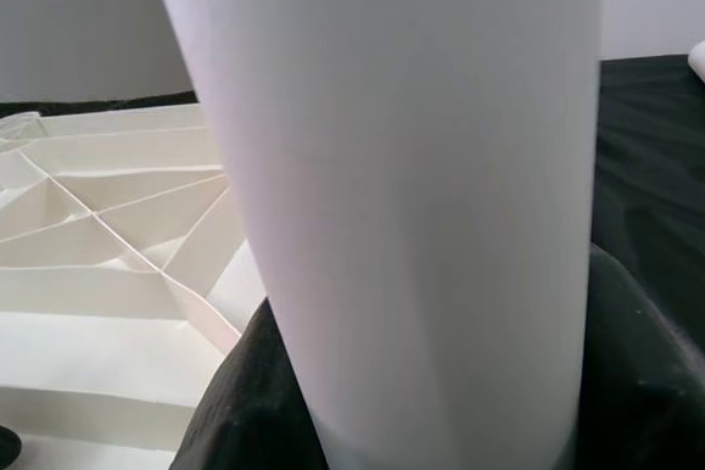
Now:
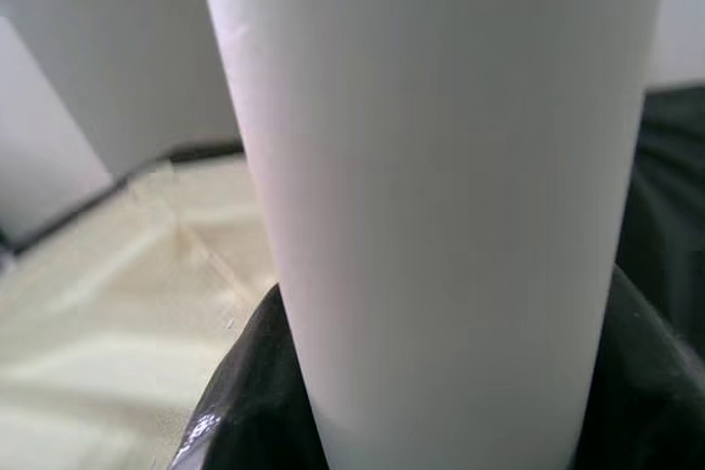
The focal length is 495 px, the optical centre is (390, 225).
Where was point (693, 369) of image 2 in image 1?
on the gripper
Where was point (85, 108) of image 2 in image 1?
out of view
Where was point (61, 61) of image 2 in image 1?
out of view
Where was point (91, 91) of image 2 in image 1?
out of view
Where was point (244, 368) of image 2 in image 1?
on the gripper
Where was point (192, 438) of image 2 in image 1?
on the gripper
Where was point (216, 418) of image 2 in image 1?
on the gripper
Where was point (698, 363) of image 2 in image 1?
on the gripper
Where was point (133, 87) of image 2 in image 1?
out of view
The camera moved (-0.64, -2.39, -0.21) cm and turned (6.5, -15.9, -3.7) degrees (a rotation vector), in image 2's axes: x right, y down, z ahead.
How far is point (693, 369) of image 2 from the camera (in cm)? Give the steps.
Match in image 1: it moves with the camera, so can't triangulate
Depth ≈ 5.7 cm
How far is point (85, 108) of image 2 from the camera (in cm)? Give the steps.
Match in image 1: out of view, so can't triangulate
Depth ≈ 89.3 cm
